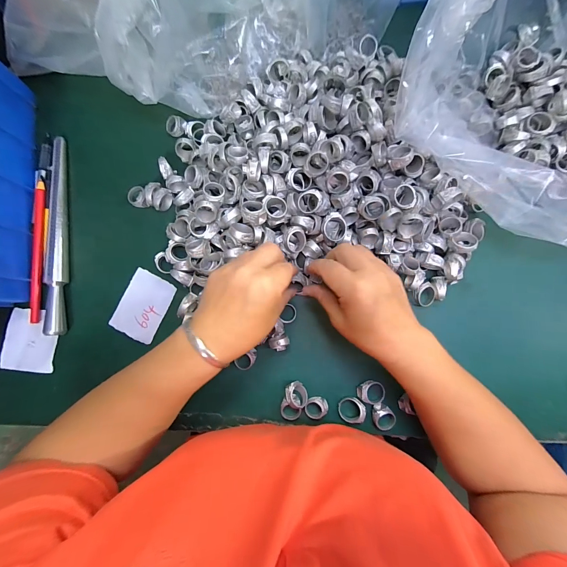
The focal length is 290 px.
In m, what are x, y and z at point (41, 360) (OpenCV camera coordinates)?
(-0.285, 0.091, 0.339)

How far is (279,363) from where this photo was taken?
0.335 meters

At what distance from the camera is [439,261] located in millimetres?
320

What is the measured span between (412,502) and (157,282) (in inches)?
12.70

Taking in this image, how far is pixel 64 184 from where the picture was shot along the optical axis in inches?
13.90

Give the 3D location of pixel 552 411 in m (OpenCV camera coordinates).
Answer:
(0.309, 0.147, 0.330)

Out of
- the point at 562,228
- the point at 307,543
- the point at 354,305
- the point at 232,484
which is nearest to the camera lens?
the point at 307,543

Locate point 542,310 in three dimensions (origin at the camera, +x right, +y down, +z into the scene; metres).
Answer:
(0.312, 0.033, 0.347)

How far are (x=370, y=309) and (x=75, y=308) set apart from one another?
0.345 metres

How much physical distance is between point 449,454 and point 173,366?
0.873 feet

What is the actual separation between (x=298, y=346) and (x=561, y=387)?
0.310 m

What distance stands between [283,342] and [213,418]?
0.409ft

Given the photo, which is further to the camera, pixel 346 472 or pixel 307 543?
pixel 346 472

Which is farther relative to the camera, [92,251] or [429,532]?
[92,251]

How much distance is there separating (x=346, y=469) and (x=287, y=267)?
17.5 cm

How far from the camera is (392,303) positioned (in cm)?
25.6

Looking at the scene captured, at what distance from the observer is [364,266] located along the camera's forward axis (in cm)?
26.5

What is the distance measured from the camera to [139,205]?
13.71 inches

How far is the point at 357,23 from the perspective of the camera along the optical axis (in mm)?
361

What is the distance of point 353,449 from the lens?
250 millimetres

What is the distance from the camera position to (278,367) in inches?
13.16

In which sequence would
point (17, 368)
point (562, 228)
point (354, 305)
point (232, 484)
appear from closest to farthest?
1. point (232, 484)
2. point (354, 305)
3. point (562, 228)
4. point (17, 368)

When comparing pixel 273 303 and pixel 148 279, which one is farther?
pixel 148 279
